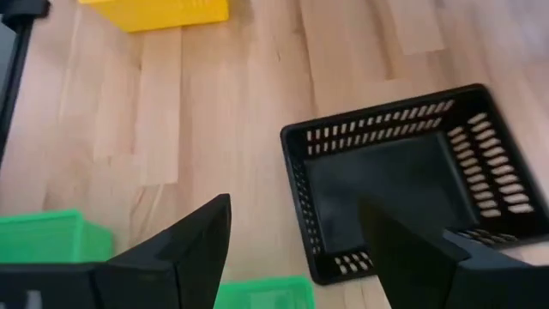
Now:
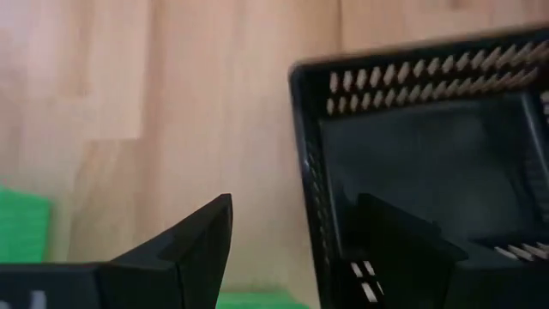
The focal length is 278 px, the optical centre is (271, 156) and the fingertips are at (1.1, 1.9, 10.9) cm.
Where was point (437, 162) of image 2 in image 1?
[388, 183]
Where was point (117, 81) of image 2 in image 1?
[158, 142]
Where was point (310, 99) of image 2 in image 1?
[296, 147]
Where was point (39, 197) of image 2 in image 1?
[107, 229]
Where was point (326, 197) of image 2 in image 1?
[314, 219]
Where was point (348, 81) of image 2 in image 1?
[318, 134]
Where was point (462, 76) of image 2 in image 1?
[393, 126]
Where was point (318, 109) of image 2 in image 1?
[302, 153]
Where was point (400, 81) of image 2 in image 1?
[351, 131]
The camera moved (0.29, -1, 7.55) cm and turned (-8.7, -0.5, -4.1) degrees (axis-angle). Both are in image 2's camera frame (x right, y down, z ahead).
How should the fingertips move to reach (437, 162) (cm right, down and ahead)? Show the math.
In image 1: (388, 183)
Lens distortion: small
Corrected for the turn = (388, 183) rotated by (8.7, 0.5, 4.1) degrees = (390, 149)
Parallax in x = 390 − 437 = -47 px
Pixels from centre = 390 − 271 = 119 px
Depth = (focal length × move right − pixels from centre × move ahead) / parallax = (278 × 0.29 − 119 × 7.55) / (-47) = (80.62 − 898.45) / (-47) = -817.83 / (-47) = 17.4 cm
Right of the camera = (x − centre x) × depth / focal length = (437 − 271) × 17.4 / 278 = 10.4 cm
Down from the camera = (y − centre y) × depth / focal length = (162 − 156) × 17.4 / 278 = 0.4 cm
From the fingertips = (right, down, depth) − fingertips = (10.4, 0.4, 17.4) − (1.1, 1.9, 10.9) = (9.3, -1.5, 6.5) cm
Between the fingers? no
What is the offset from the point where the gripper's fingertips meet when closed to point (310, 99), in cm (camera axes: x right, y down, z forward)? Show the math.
In image 1: (296, 147)
Lens distortion: small
Corrected for the turn = (296, 147) rotated by (8.7, 0.5, 4.1) degrees = (301, 106)
Parallax in x = 301 − 310 = -9 px, too small to triangulate
Depth ≈ 14.1 cm
Right of the camera = (x − centre x) × depth / focal length = (310 − 271) × 14.1 / 278 = 2.0 cm
Down from the camera = (y − centre y) × depth / focal length = (99 − 156) × 14.1 / 278 = -2.9 cm
From the fingertips = (right, down, depth) − fingertips = (2.0, -2.9, 14.1) − (1.1, 1.9, 10.9) = (0.9, -4.8, 3.2) cm
Between the fingers? no
